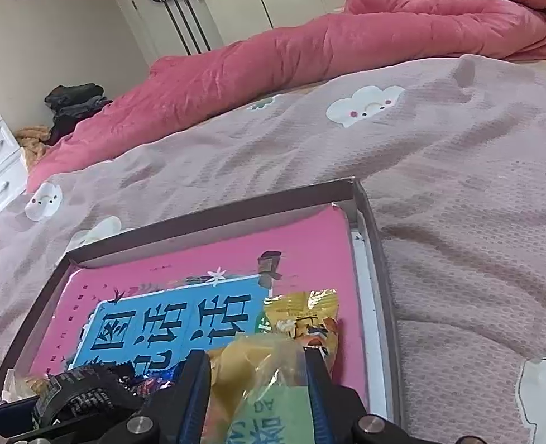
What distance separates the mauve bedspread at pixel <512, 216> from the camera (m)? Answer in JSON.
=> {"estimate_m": 0.185}
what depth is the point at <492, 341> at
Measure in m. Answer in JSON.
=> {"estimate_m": 0.146}
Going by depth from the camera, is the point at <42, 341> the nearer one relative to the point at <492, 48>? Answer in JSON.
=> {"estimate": true}
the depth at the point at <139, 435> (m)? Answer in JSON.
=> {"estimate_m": 0.064}
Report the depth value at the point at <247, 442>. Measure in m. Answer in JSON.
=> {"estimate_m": 0.092}
